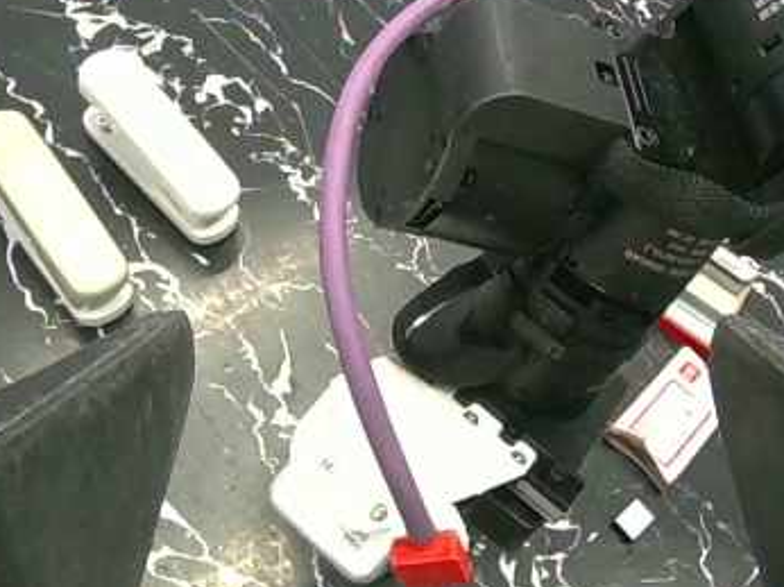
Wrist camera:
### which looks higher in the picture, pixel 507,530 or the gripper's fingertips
the gripper's fingertips

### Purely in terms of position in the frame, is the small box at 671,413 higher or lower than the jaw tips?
lower

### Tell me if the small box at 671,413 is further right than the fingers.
yes

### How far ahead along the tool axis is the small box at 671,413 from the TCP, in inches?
5 in

